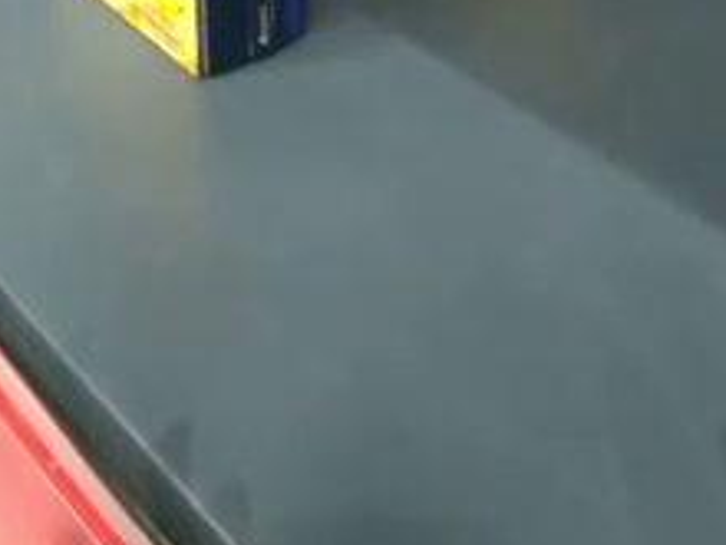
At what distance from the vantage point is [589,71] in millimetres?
265

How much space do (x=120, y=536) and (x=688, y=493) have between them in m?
0.094

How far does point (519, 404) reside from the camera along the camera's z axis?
0.199 meters

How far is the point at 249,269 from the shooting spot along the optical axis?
21.5cm

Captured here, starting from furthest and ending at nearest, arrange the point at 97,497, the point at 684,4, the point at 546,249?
1. the point at 684,4
2. the point at 546,249
3. the point at 97,497

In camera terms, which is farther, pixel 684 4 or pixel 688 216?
pixel 684 4

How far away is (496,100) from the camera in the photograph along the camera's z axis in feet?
0.835

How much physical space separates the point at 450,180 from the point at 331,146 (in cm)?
2.7

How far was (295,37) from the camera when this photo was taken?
0.862 ft

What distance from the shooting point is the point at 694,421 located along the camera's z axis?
199 mm

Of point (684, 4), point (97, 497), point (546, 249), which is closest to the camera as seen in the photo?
point (97, 497)

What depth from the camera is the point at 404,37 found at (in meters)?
0.271

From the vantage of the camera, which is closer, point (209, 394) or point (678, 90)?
point (209, 394)

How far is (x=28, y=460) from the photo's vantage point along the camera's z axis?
0.627 feet

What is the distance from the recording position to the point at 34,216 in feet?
0.726

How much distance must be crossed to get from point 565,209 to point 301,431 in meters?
0.078

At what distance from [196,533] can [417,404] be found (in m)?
0.045

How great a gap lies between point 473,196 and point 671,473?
7.0cm

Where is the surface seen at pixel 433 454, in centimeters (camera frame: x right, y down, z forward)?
(1.2, 3.1, 19.0)

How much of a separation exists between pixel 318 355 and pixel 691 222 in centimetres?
8.6

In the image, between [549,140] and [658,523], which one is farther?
[549,140]

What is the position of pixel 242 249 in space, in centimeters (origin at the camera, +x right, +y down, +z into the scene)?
(-2.4, -0.5, 21.8)

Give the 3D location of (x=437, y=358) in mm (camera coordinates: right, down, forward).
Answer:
(13, 15, 204)
